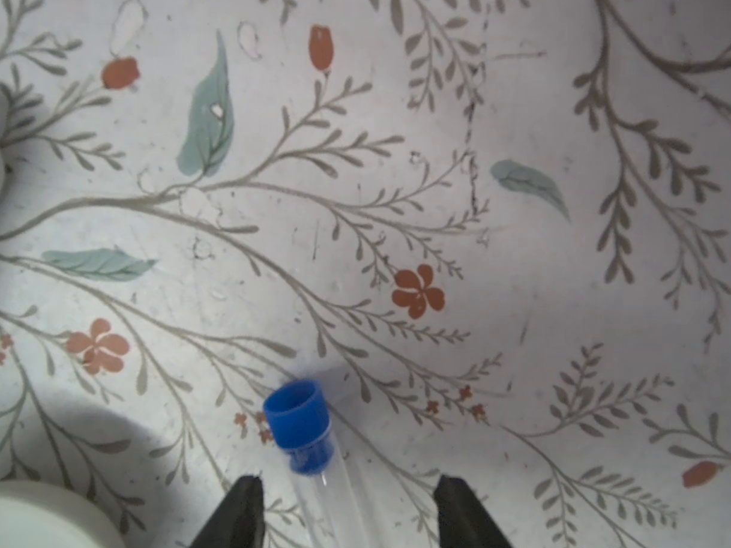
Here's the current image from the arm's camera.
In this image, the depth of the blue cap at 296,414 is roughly 10.1 cm.
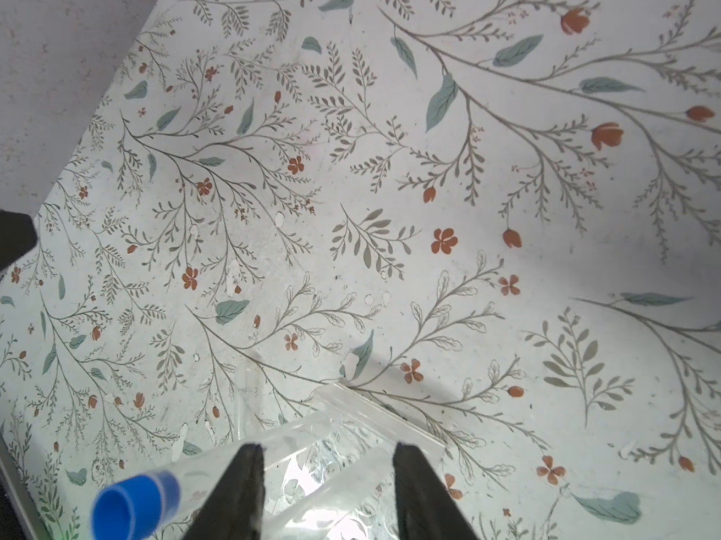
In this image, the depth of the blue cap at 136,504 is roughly 9.7 cm.
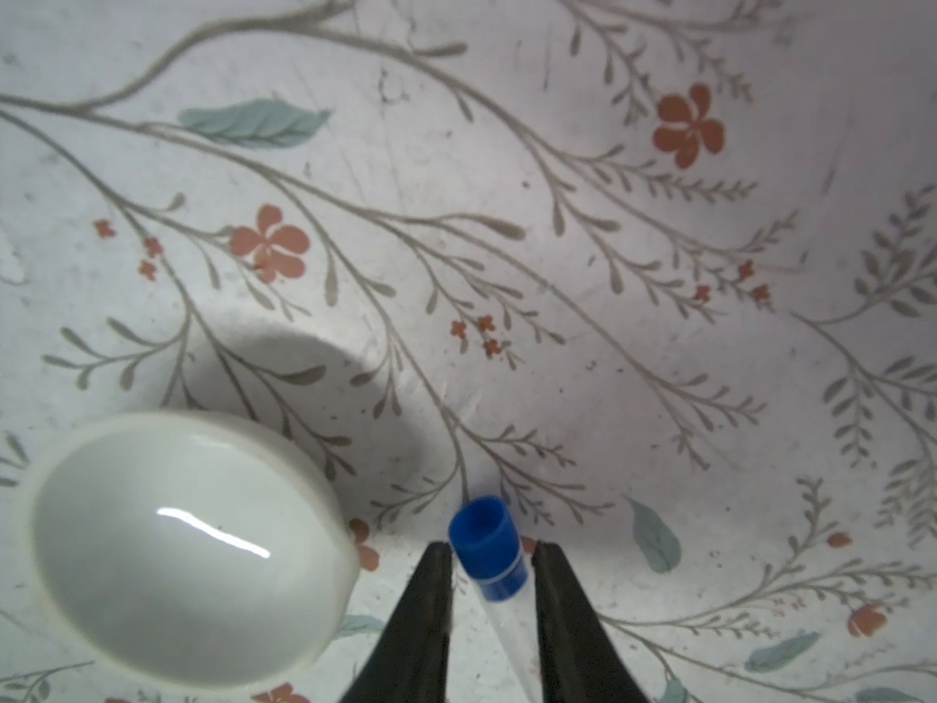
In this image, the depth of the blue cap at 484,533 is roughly 9.4 cm.
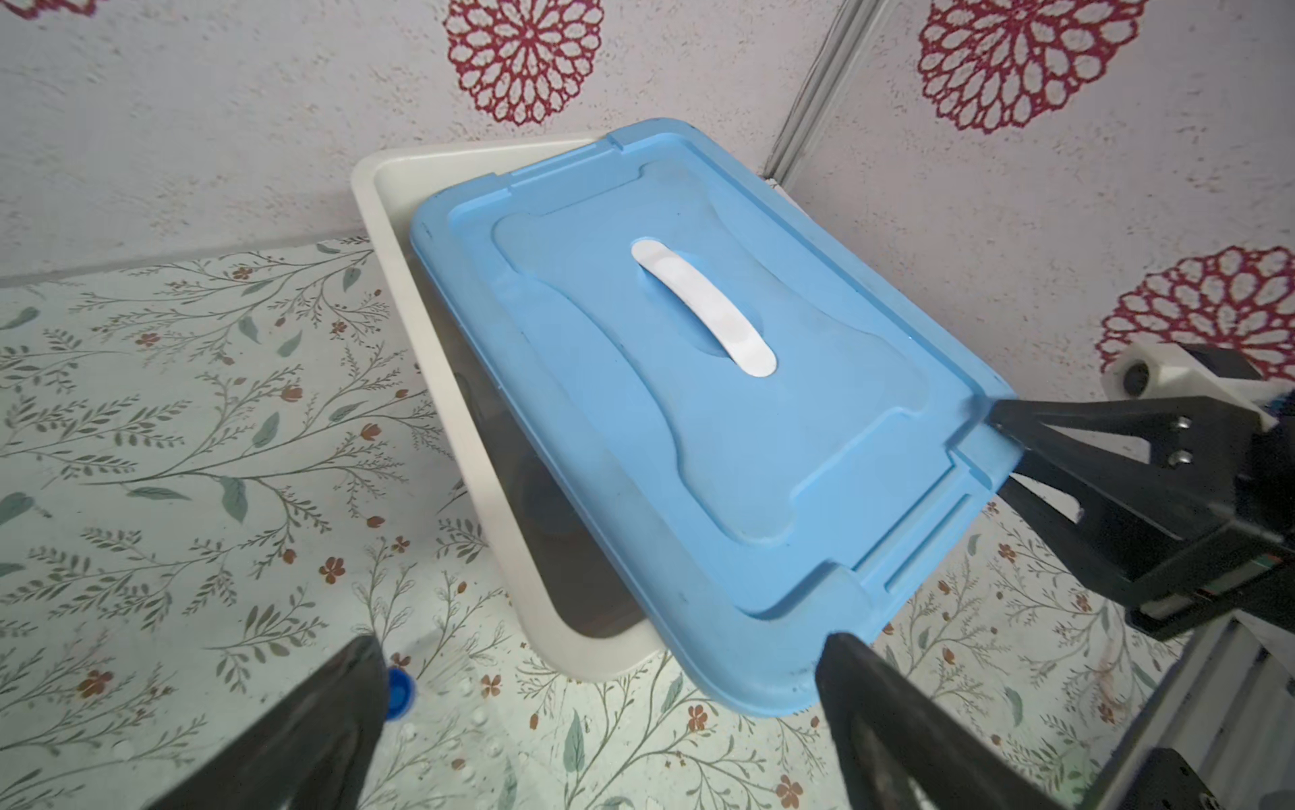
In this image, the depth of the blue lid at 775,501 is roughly 20.0 cm.
